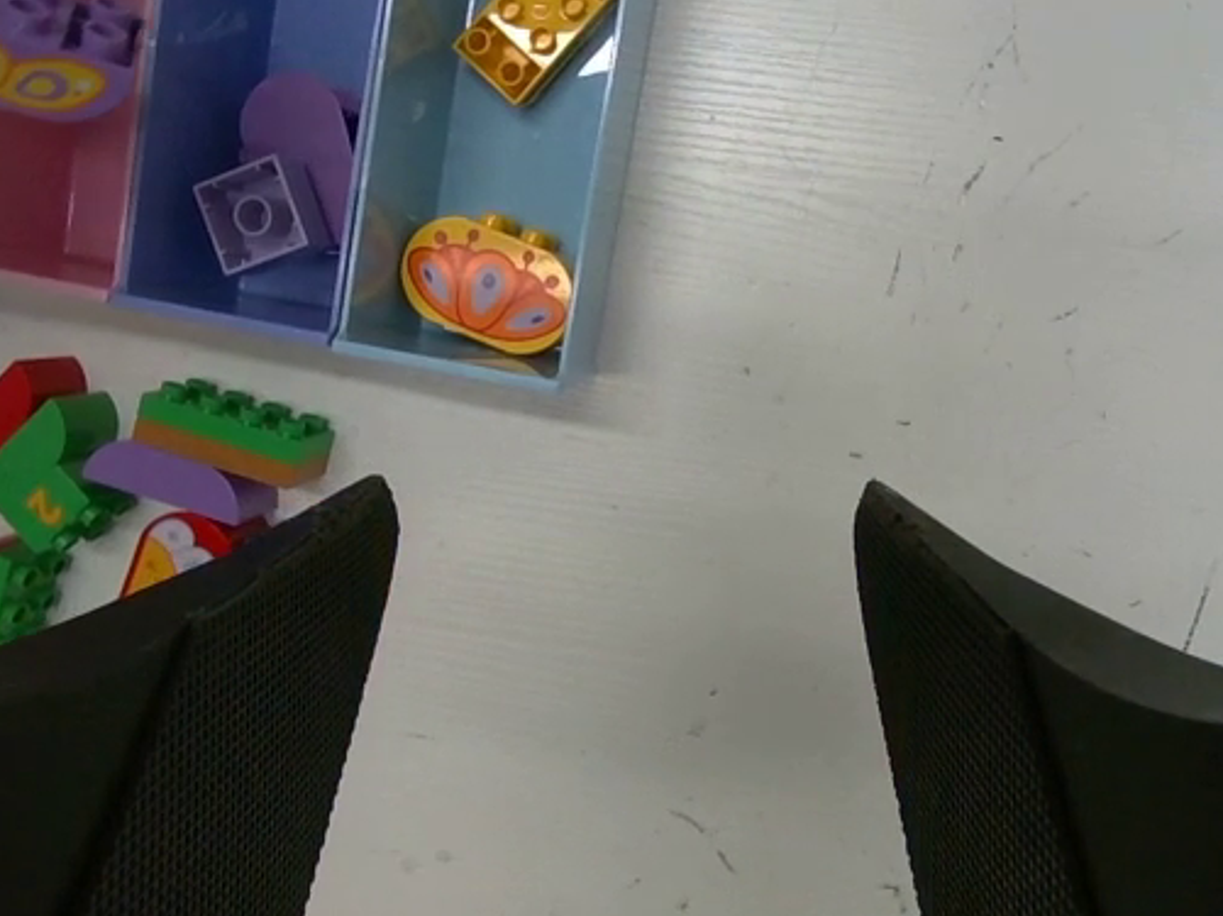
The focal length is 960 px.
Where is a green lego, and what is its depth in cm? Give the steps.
Pixel: (30, 479)
Edges: (24, 422), (110, 519)
Size in the image = √((110 - 24)² + (519 - 422)²) = 130 px
Actual size ≈ 4.8 cm
Depth = focal length · actual size / size in the image = 960 · 4.8 / 130 = 35.4 cm
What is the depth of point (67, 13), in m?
0.23
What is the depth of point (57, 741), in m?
0.07
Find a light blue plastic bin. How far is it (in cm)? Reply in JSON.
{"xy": [447, 150], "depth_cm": 36.3}
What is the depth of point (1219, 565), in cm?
35.9
